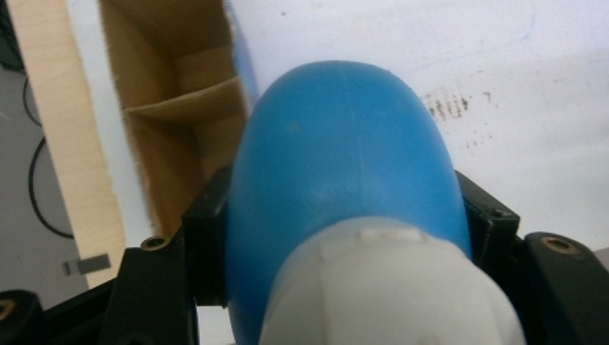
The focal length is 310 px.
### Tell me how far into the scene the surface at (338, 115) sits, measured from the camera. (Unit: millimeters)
80

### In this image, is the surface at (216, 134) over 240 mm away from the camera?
Yes.

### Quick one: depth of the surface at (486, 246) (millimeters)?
78

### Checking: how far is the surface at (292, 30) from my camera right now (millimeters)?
408

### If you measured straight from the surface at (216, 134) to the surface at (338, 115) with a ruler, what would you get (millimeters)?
351

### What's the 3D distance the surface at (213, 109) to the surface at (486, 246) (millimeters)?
295

